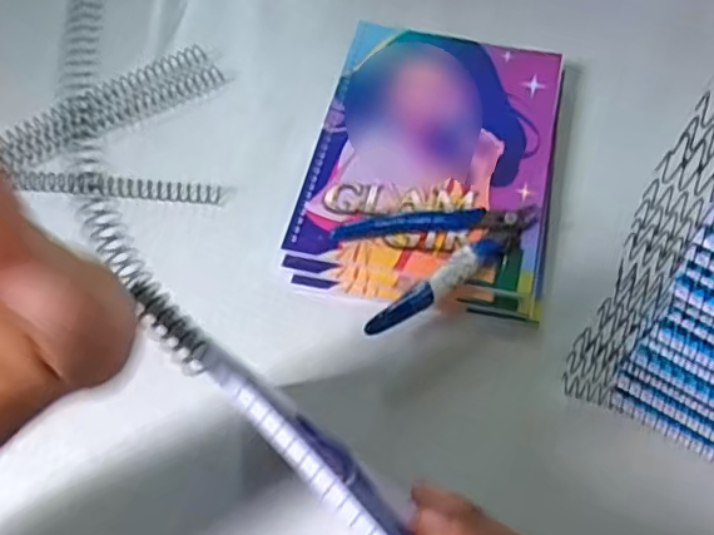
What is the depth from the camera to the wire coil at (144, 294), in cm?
24.9
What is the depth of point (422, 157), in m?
0.444
